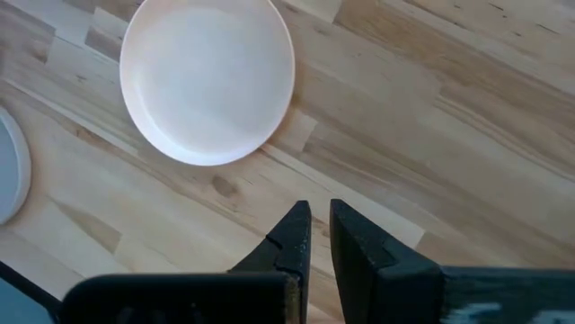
The distance from the surface at x=439, y=110 to the surface at x=147, y=146 is 0.309 meters.
Of the surface at x=101, y=148 and the surface at x=439, y=110, the one farther from the camera is the surface at x=101, y=148.
The surface at x=402, y=261 appears at a camera distance of 0.062 meters.
Comparing how far the surface at x=379, y=133 and the surface at x=147, y=146 are from the camera, the farther is the surface at x=147, y=146.
In this image, the depth of the surface at x=16, y=123 is roughly 0.360 meters.
The surface at x=242, y=40 lies at roughly 0.296 meters from the camera.
The distance of the surface at x=16, y=123 from the surface at x=101, y=148 is about 0.125 meters.
